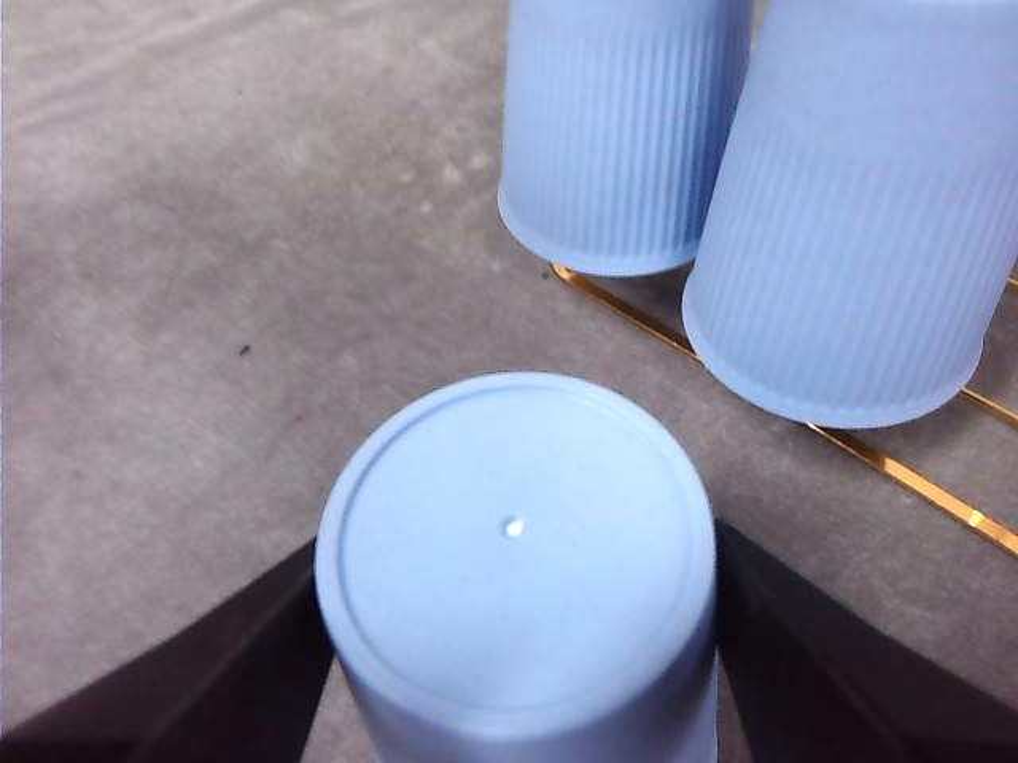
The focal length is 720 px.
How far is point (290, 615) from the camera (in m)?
0.10
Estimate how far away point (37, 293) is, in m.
0.31
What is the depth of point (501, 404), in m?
0.11
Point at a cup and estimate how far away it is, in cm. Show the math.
Position in the image: (519, 549)
Edges: (314, 567), (714, 567)
Size in the image = 714 - 314 = 400 px
Physical size ≈ 5.3 cm
Depth = focal length · physical size / size in the image = 720 · 5.3 / 400 = 9.5 cm
